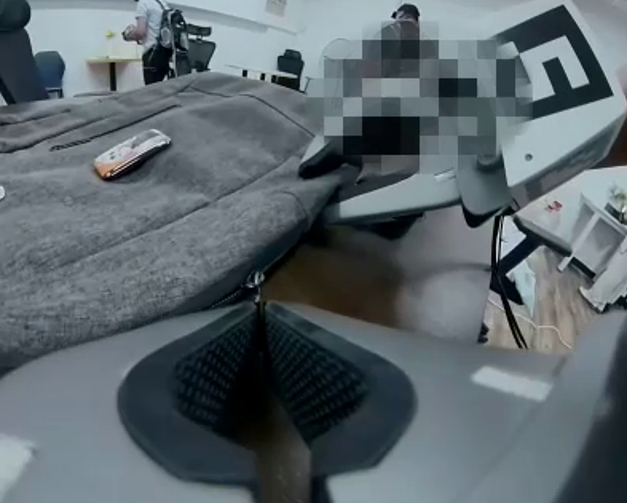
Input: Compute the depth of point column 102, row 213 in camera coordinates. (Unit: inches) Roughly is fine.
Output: ~5 inches
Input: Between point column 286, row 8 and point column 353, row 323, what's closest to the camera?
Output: Point column 353, row 323
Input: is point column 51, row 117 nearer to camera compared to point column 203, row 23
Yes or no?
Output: Yes
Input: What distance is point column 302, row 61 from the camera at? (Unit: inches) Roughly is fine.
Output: ~127 inches
